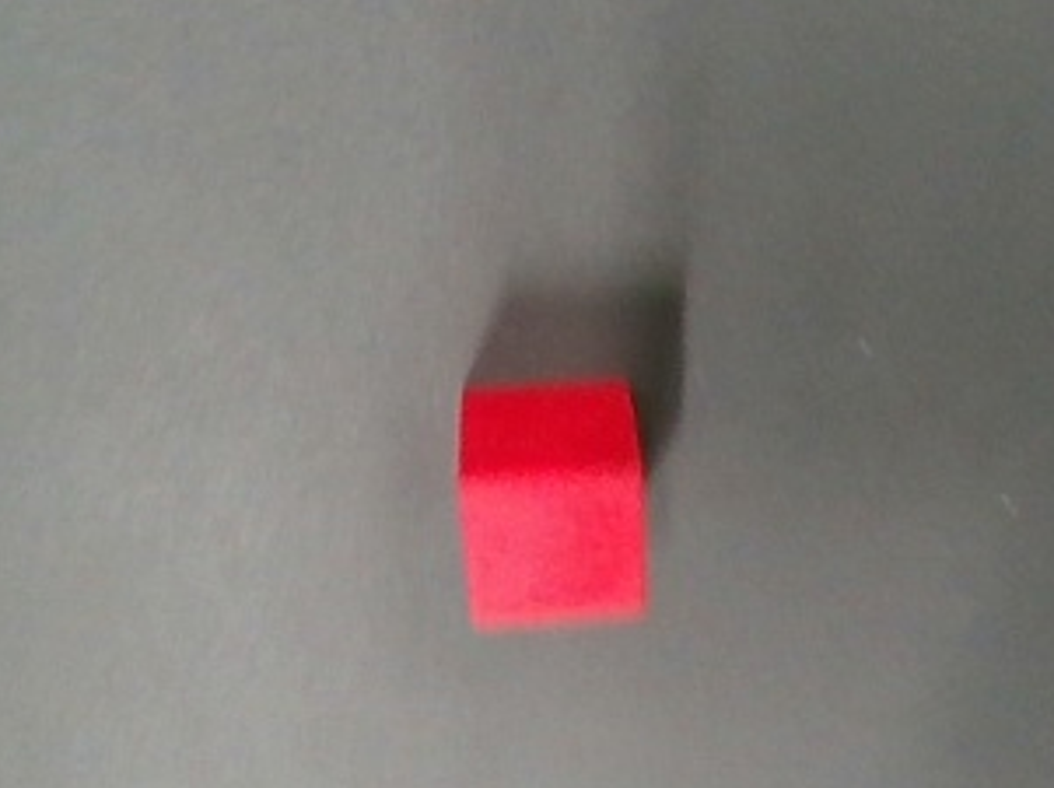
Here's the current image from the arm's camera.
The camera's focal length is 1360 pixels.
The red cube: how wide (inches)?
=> 1.3
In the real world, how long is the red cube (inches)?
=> 1.9
